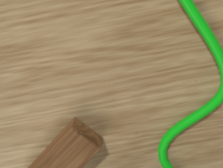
1. Depth of the block at x=61, y=161 from the viewer, in millimeters? Reply in plain English.
The range from the camera to the block at x=61, y=161 is 197 millimeters.
2. How distant is the point at x=109, y=66 from the block at x=61, y=161, in millimeters? Reply in plain English.
The distance from the block at x=61, y=161 to the point at x=109, y=66 is 62 millimeters.
3. In this picture, how far from the camera is the point at x=121, y=81, in millimeters? Reply in plain English.
In camera coordinates, the point at x=121, y=81 has a depth of 193 millimeters.
4. Give an estimate of the distance between the point at x=210, y=106 and the point at x=28, y=157. I need it in millimeters. Reply in plain English.
The real-world distance between the point at x=210, y=106 and the point at x=28, y=157 is approximately 115 millimeters.
5. Please report the distance between the lens and the point at x=28, y=157. I need it in millimeters. Reply in plain English.
The z-distance from the camera to the point at x=28, y=157 is 213 millimeters.
